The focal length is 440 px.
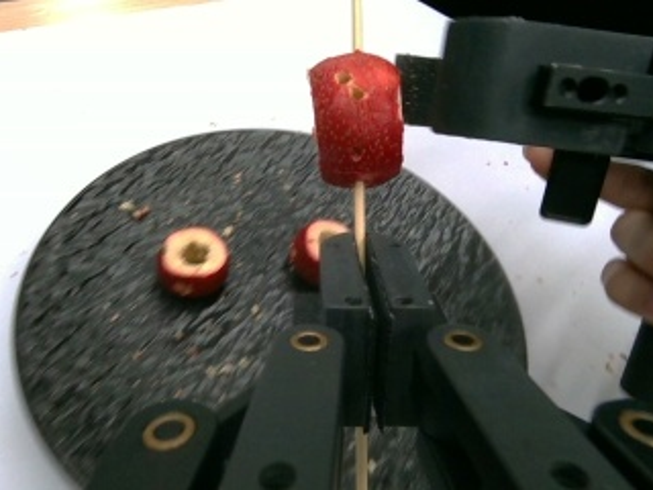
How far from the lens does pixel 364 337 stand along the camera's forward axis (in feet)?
0.254

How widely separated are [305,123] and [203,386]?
0.203 m

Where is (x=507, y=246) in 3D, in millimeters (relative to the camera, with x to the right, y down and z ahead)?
(108, 1, 268)

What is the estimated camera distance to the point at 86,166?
0.241 meters

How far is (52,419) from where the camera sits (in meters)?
0.136

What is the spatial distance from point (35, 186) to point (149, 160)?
62 millimetres

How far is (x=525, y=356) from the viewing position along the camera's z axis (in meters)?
0.189

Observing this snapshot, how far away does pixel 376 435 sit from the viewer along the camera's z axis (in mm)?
164

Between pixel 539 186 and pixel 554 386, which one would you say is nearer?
pixel 554 386

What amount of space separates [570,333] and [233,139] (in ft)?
0.682

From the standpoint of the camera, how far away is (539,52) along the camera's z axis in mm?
101

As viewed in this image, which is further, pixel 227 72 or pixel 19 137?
pixel 227 72

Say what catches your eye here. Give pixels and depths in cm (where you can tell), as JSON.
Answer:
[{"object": "thin wooden skewer", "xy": [358, 209]}, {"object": "black plate", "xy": [86, 337], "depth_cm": 16.1}]

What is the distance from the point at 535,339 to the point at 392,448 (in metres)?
0.107

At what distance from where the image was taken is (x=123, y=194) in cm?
20.7

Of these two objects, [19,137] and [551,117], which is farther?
[19,137]

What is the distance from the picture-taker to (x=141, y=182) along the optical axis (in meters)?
0.215

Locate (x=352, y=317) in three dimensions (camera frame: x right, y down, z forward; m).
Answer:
(0.004, 0.013, 0.077)
